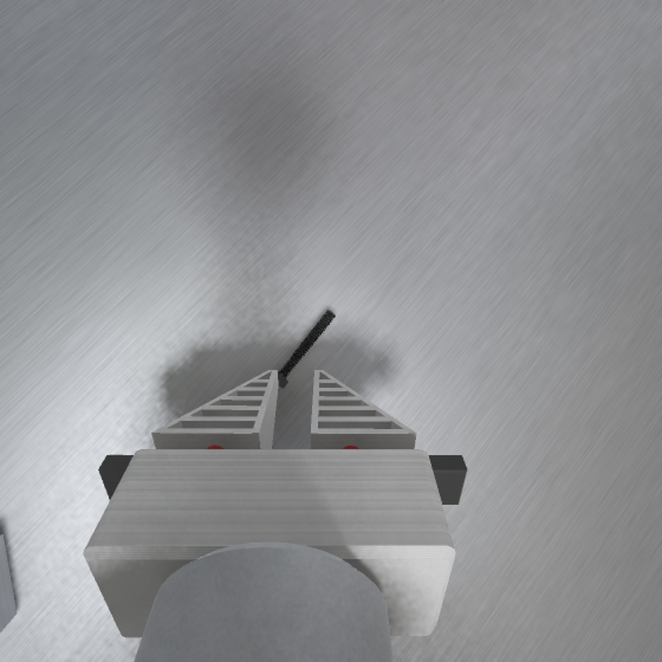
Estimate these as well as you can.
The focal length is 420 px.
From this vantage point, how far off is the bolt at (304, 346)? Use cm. 17.7 centimetres.
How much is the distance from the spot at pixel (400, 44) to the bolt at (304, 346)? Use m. 0.152 metres.
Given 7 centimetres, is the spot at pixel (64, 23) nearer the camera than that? Nope.
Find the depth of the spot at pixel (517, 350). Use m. 0.204 metres.
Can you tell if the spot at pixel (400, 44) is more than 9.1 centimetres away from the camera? Yep.
